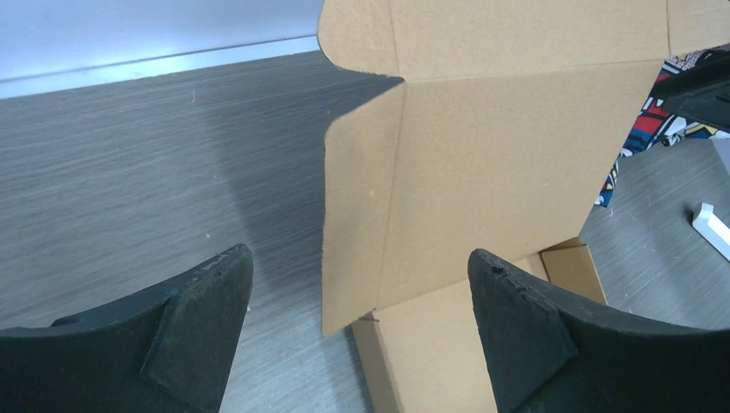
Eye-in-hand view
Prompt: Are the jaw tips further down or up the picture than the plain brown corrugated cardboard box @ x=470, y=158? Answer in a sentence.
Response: The jaw tips are further down in the picture.

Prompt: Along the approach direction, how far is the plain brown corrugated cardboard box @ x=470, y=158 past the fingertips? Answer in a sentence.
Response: Ignoring sideways offset, the plain brown corrugated cardboard box @ x=470, y=158 is ahead of the fingertips along the gripper's axis by 10.7 cm.

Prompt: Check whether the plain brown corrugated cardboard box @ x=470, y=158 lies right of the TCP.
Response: Yes.

